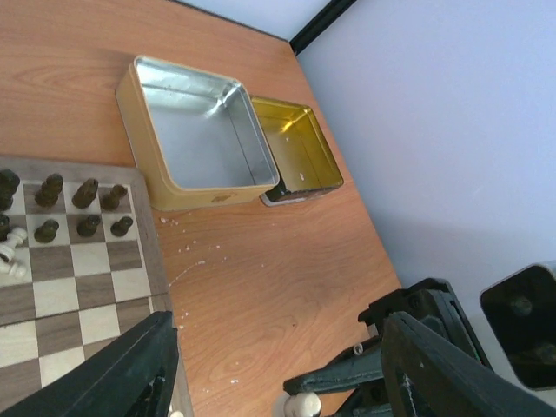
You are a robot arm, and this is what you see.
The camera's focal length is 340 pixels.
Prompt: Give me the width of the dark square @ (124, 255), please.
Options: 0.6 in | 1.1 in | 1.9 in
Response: 1.1 in

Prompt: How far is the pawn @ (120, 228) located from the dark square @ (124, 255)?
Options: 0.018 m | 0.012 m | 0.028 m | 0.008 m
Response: 0.028 m

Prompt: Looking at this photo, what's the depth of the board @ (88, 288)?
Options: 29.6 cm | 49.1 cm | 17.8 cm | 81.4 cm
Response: 29.6 cm

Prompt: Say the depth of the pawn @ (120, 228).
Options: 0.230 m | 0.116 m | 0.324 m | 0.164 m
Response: 0.324 m

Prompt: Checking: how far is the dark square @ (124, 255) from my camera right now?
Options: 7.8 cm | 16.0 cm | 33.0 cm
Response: 33.0 cm

